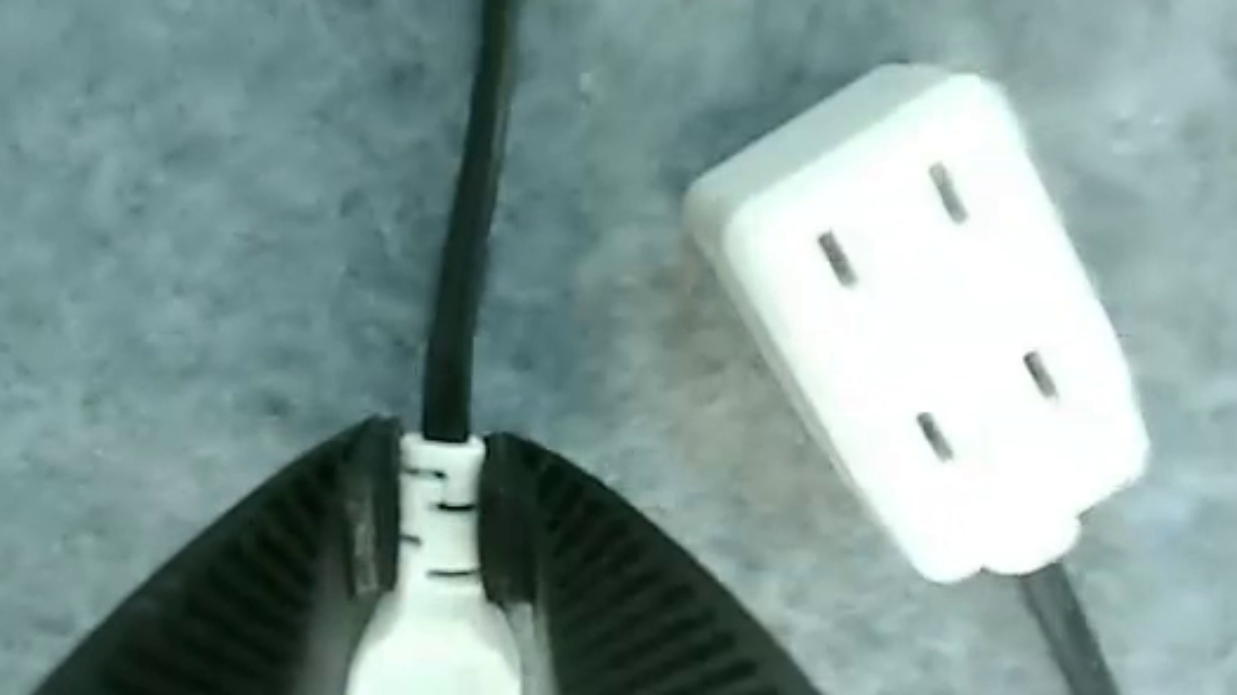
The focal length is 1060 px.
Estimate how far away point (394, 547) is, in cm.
11.8
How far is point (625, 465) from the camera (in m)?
0.155
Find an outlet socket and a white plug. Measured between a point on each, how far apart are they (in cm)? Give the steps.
Outlet socket: at (913, 321), depth ≈ 13.1 cm
White plug: at (432, 663), depth ≈ 12.0 cm
Offset in the image plane ≈ 7.0 cm
Depth offset = 13.1 − 12.0 = 1.1 cm
Distance = √(offset in the image plane² + depth offset²) = √(7.0² + 1.1²) = 7.1 cm
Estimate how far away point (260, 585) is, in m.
0.099
